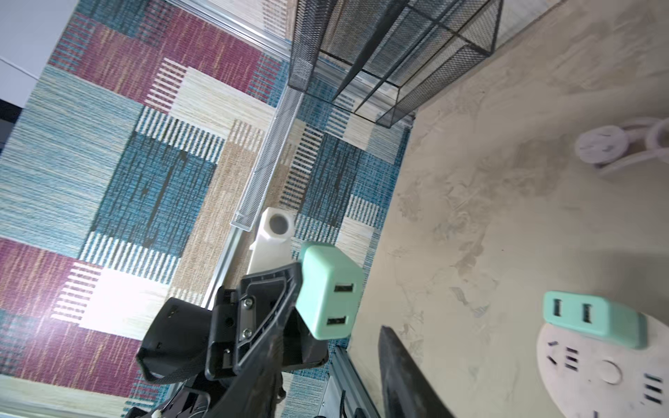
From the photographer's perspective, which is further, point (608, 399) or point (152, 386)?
point (152, 386)

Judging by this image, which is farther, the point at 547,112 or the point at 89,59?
the point at 89,59

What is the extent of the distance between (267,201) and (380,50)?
0.480 meters

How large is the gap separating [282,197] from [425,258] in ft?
1.380

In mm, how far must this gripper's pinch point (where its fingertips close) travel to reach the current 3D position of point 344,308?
37

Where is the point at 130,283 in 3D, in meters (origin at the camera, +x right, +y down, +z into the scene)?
(-0.508, 0.182, 0.596)

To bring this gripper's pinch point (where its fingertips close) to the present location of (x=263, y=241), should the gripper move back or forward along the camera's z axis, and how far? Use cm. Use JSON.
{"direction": "forward", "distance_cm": 15.4}

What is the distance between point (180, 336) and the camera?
0.746 ft

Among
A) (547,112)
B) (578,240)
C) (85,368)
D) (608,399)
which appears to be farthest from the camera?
(85,368)

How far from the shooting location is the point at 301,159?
2.345 ft

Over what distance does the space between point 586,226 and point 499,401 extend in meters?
0.205

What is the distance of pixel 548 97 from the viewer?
333mm

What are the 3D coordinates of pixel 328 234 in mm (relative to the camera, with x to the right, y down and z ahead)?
(-8, 82, 726)

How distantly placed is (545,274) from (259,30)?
2.648 ft

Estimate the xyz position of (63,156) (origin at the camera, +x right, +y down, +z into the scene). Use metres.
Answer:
(-0.648, -0.112, 0.570)

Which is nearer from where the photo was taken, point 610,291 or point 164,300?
point 610,291

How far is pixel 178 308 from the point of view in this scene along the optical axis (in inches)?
9.46

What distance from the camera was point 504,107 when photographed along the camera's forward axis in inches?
15.85

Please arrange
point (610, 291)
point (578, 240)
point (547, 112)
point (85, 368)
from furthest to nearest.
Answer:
point (85, 368) → point (547, 112) → point (578, 240) → point (610, 291)

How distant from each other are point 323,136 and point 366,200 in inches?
9.25

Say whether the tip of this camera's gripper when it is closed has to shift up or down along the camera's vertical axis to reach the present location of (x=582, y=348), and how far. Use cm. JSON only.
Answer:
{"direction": "down", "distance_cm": 6.2}

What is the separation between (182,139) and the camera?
25.11 inches

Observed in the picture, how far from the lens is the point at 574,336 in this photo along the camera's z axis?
8.11 inches

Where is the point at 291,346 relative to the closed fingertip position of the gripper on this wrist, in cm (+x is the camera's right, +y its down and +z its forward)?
(-3.1, 5.5, 9.6)

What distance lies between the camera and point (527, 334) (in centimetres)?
26.5

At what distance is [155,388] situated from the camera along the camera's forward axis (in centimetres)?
60.2

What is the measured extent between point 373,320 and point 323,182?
1.263 ft
